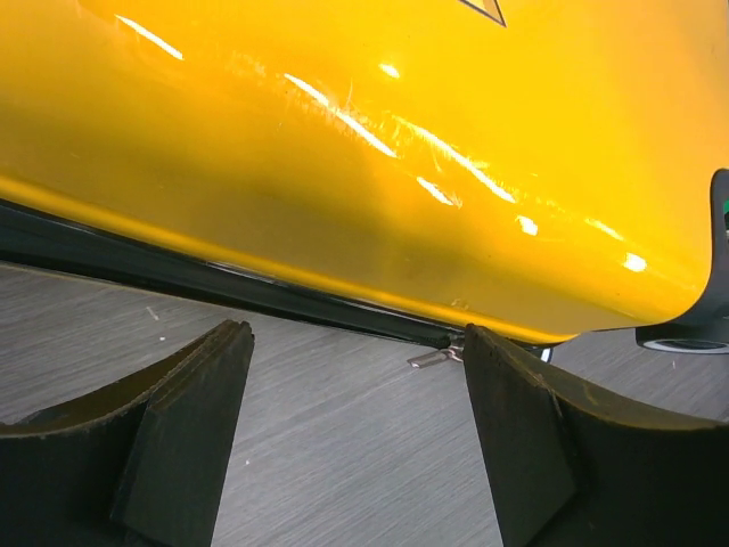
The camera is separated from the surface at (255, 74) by 4.3 inches.
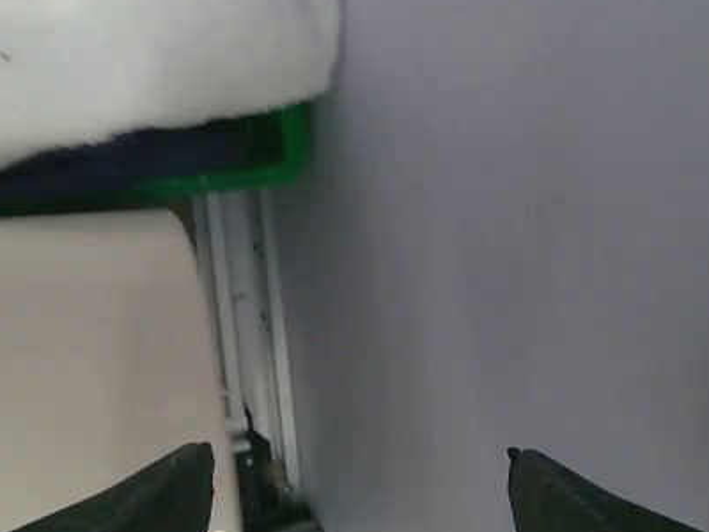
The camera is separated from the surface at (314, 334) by 18.4 inches.
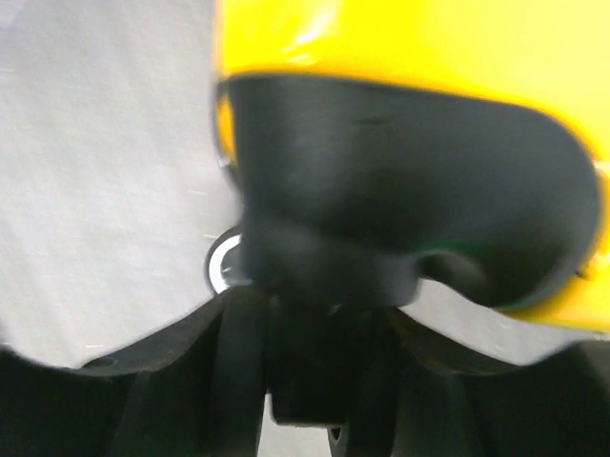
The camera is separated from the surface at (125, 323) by 11.4 inches.
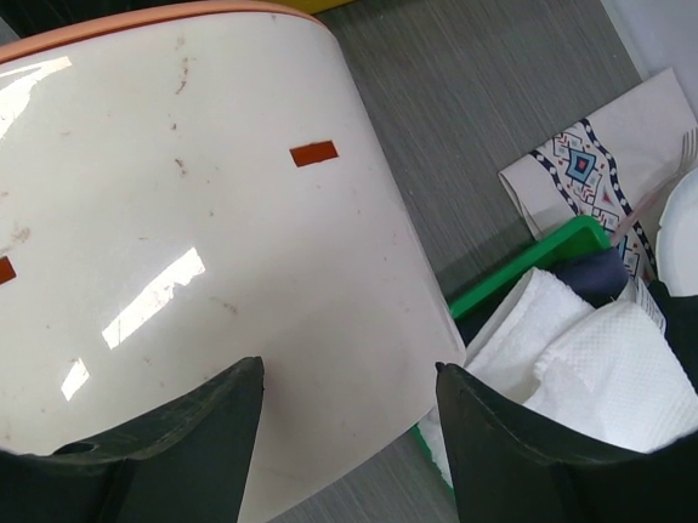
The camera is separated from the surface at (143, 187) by 5.6 inches.
